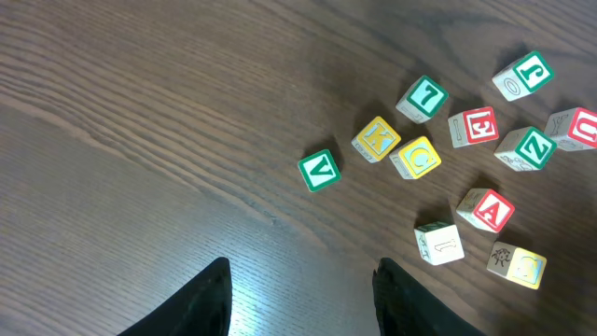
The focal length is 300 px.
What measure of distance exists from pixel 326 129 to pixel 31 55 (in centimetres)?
30.9

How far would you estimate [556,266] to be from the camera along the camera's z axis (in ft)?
0.97

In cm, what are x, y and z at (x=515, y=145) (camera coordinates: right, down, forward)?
(19.7, -2.1, 27.6)

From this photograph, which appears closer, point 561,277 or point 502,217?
point 502,217

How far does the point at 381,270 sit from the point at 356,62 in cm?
25.9

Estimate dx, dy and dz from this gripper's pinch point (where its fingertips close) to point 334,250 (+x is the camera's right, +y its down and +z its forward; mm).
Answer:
(34, 46, 201)

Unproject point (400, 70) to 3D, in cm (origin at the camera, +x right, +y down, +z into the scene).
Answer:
(10.1, -9.9, 30.6)

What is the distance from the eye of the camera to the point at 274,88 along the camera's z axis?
30.4cm

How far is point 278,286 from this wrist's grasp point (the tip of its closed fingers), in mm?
215

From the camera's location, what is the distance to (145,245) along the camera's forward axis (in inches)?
11.63

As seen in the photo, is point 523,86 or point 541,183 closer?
point 523,86

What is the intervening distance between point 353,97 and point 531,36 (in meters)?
0.20

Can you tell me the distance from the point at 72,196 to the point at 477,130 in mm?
392

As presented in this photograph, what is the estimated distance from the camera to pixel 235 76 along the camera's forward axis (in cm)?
30.5

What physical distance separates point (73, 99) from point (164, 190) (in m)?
0.13

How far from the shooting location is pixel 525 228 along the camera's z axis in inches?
11.73

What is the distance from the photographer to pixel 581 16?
1.016 feet

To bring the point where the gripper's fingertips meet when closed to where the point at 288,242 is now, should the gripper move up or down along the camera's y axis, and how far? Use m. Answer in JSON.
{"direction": "down", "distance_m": 0.038}

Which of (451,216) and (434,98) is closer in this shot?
(434,98)

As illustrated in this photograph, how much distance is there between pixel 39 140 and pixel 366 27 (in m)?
0.35

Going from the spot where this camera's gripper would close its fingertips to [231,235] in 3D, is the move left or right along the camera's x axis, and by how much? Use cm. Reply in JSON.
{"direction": "left", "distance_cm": 6.7}

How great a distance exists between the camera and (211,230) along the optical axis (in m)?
0.30

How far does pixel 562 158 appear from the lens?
0.990 ft

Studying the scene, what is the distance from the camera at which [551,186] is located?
0.30 m

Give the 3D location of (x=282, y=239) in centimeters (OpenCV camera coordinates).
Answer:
(-1.8, 6.9, 29.6)
